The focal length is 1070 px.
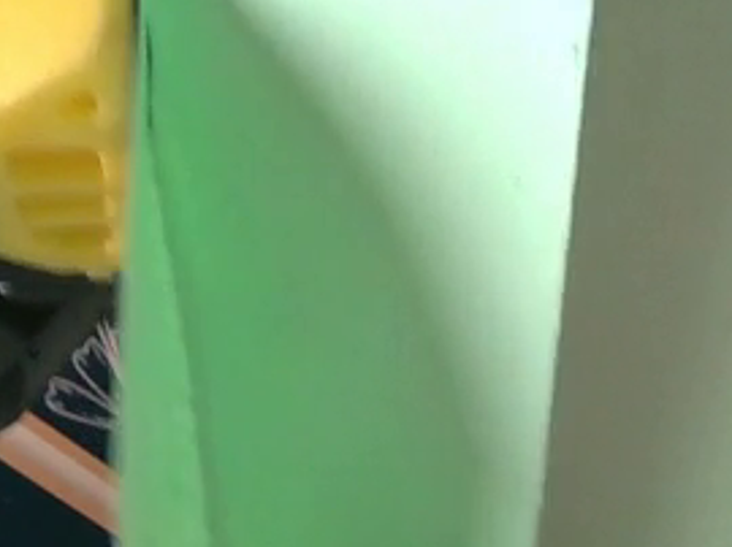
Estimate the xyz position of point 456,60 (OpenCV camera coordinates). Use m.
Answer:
(0.006, -0.014, 0.074)

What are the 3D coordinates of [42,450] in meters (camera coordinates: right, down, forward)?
(-0.231, 0.129, 0.792)

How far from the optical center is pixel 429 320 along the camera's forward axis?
78 mm

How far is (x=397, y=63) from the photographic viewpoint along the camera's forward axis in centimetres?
7.7

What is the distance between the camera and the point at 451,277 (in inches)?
3.02

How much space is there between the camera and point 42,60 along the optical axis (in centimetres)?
10.8

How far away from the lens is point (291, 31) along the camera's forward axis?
0.267 feet

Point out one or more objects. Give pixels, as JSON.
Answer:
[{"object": "folded paper", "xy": [435, 364]}]

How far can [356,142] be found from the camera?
0.079 m

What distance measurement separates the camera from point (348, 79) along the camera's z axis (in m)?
0.079

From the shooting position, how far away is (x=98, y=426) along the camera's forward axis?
0.785 metres
